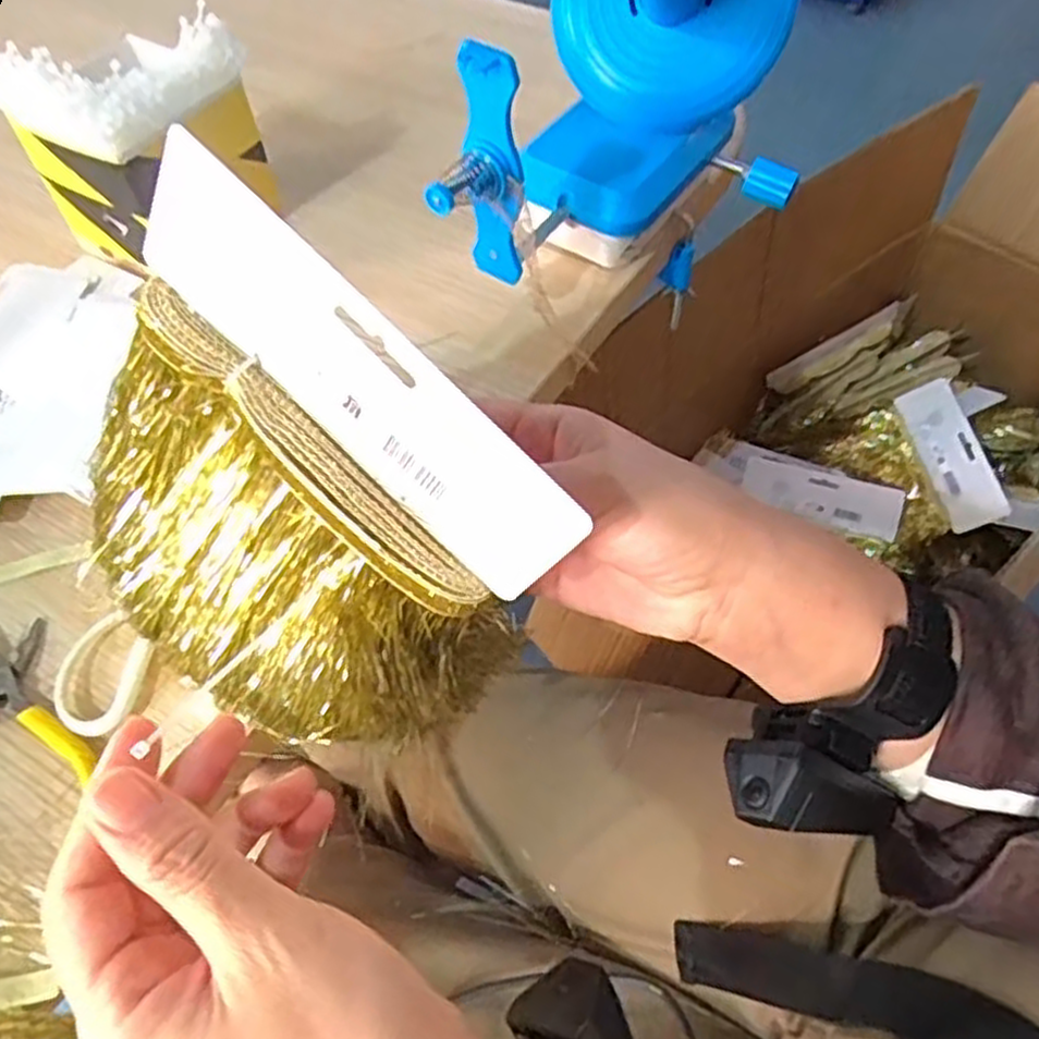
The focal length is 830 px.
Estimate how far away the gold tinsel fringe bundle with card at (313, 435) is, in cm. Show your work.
Endpoints: (166, 131), (585, 538)
True span ≈ 21.3 cm
Apparent span = √((585 − 166)² + (538 − 131)²) = 584 px
Depth = focal length × true span ÷ apparent span = 830 × 21.3 ÷ 584 = 30.3 cm
